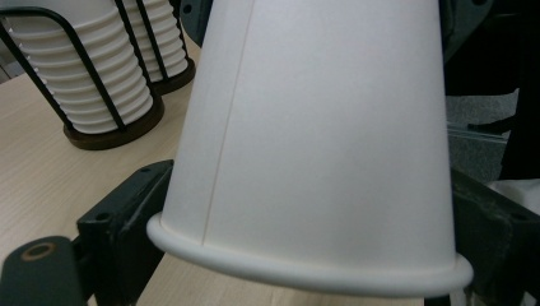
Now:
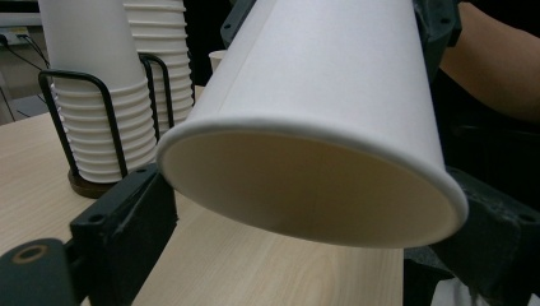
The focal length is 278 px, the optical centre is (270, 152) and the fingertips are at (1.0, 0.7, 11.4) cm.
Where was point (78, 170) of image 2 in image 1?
[71, 123]
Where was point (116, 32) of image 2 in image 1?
out of view
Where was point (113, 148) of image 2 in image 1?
[99, 94]
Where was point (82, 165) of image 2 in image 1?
[72, 117]
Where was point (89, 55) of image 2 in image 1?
out of view
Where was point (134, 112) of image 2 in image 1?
[111, 50]
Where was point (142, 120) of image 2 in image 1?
[122, 59]
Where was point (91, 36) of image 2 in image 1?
out of view
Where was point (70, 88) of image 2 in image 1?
[29, 29]
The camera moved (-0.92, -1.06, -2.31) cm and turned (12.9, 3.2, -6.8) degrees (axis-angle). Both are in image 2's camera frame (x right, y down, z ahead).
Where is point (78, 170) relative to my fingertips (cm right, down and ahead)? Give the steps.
Match in image 1: (71, 123)
Lens distortion: small
With the camera's turn undone = (71, 123) rotated by (-12.9, -3.2, 6.8) degrees = (50, 161)
Parallax in x = 50 − 78 = -28 px
Pixels from centre = 50 − 270 = -220 px
Depth = (focal length × move right − pixels from centre × move ahead) / parallax = (278 × (-0.92) − (-220) × (-2.31)) / (-28) = (-255.76 − 508.2) / (-28) = -763.96 / (-28) = 27.3 cm
Right of the camera ≈ -19.1 cm
Down from the camera ≈ 1.7 cm
Offset = (right, down, depth) − fingertips = (-19.1, 1.7, 27.3) − (1.0, 0.7, 11.4) = (-20.1, 1.0, 15.9) cm
If I closed now, would that point be between the fingertips? no
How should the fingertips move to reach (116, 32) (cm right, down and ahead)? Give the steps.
Match in image 1: out of view, so can't triangulate
Depth by eye ≈ 23.0 cm
Right of the camera ≈ -12.9 cm
Down from the camera ≈ -10.1 cm
Offset = (right, down, depth) − fingertips = (-12.9, -10.1, 23.0) − (1.0, 0.7, 11.4) = (-13.9, -10.8, 11.6) cm
If I closed now, would that point be between the fingertips? no
